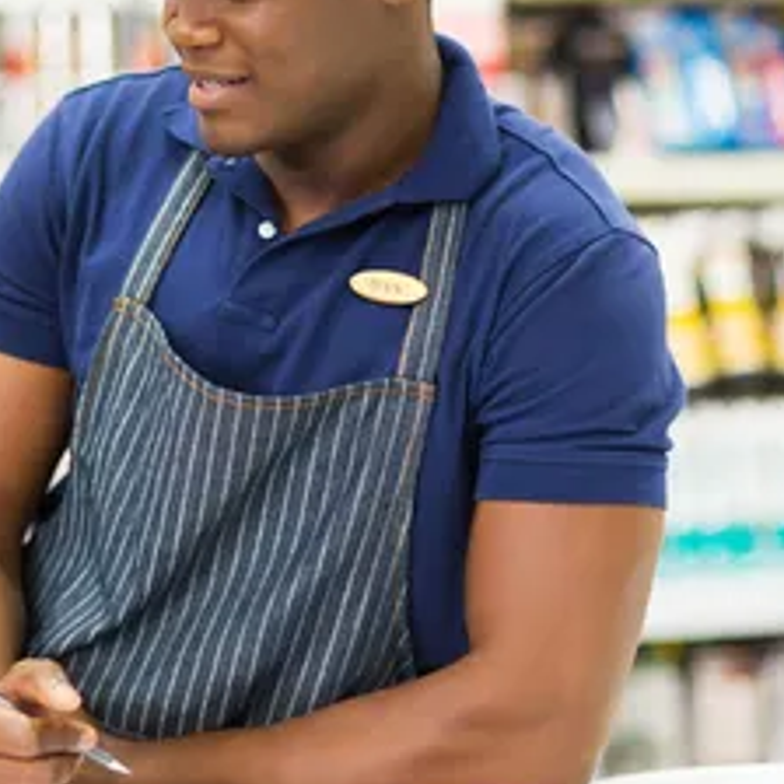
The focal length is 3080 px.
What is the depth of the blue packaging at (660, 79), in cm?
605.1
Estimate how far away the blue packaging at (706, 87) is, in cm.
607.0
